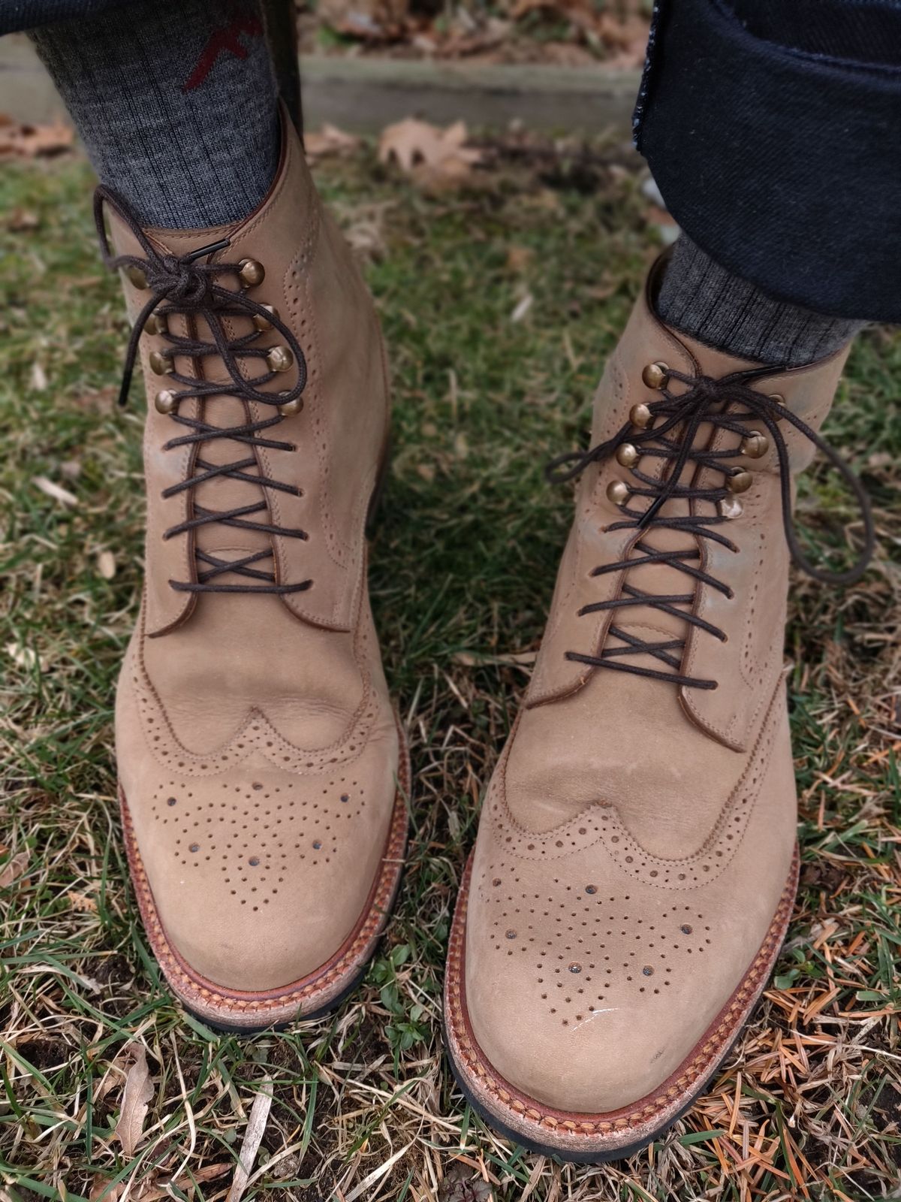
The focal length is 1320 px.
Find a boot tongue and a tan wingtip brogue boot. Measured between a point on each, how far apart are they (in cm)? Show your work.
Boot tongue: at (220, 418), depth ~ 53.0 cm
Tan wingtip brogue boot: at (256, 608), depth ~ 53.5 cm
Gap in the image plane ~ 7.7 cm
Depth gap = 53.5 - 53.0 = 0.5 cm
Distance = sqrt(gap in the image plane**2 + depth gap**2) = sqrt(7.7**2 + 0.5**2) = 7.7 cm
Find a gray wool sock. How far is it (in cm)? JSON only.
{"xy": [744, 314], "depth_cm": 48.6}
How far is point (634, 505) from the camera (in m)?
0.534
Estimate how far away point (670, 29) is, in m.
0.433
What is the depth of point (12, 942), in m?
0.525
